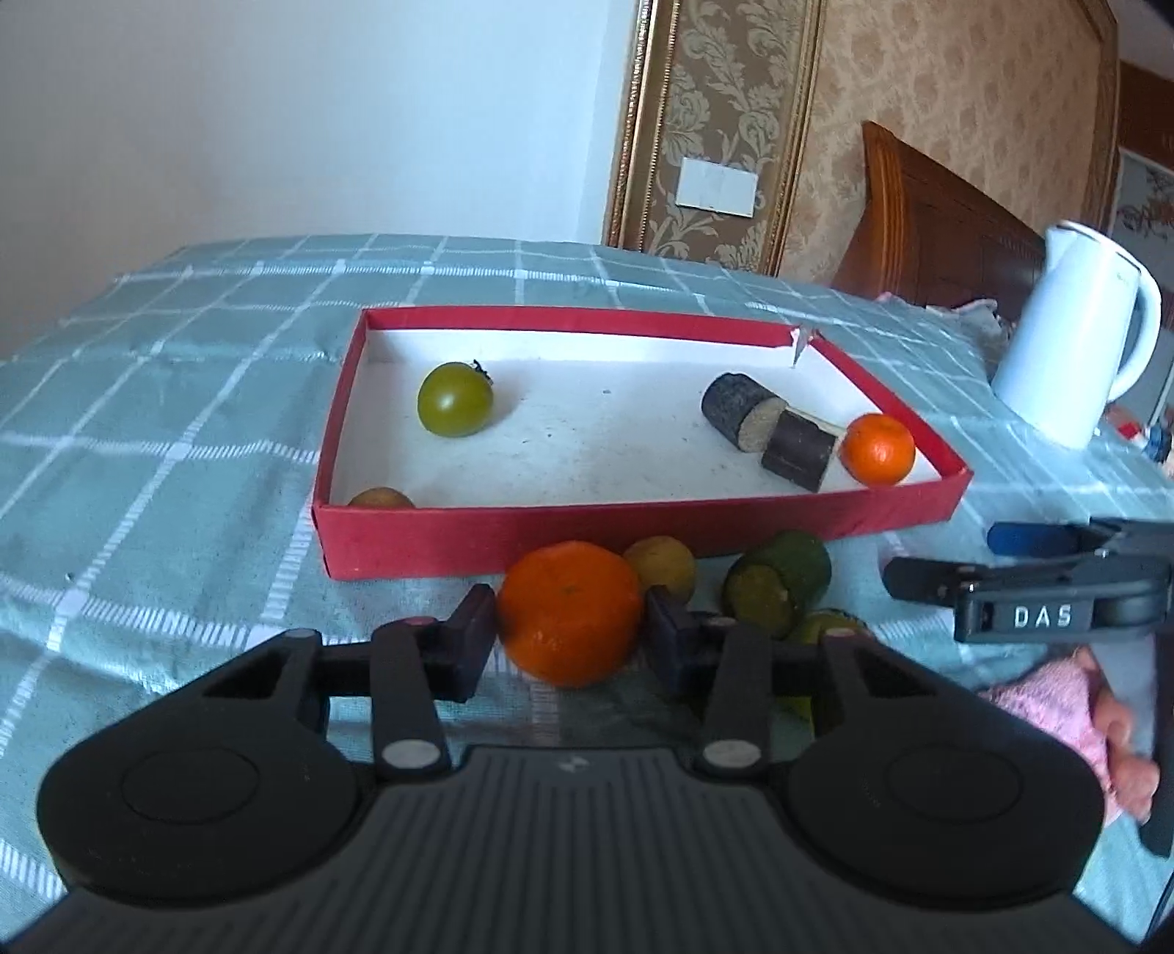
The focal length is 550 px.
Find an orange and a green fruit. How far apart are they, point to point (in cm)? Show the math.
Orange: pixel (569, 601), depth ≈ 14.1 cm
Green fruit: pixel (454, 402), depth ≈ 23.8 cm
Gap in the image plane ≈ 8.2 cm
Depth gap = 23.8 − 14.1 = 9.7 cm
Total distance = √(gap in the image plane² + depth gap²) = √(8.2² + 9.7²) = 12.7 cm
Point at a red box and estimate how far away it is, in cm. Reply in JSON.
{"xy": [613, 465], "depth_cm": 25.5}
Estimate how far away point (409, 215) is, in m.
0.793
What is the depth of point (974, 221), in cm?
113.6
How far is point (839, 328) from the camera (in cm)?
53.5
